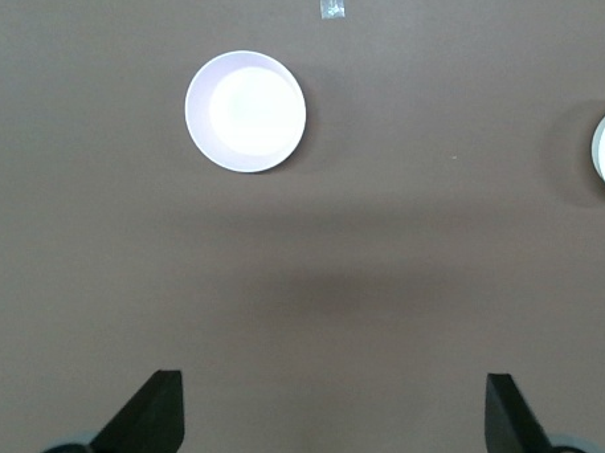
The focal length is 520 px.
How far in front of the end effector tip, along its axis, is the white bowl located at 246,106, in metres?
0.383
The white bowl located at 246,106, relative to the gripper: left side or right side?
left
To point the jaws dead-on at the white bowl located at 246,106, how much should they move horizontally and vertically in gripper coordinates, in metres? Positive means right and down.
-0.119, -0.115
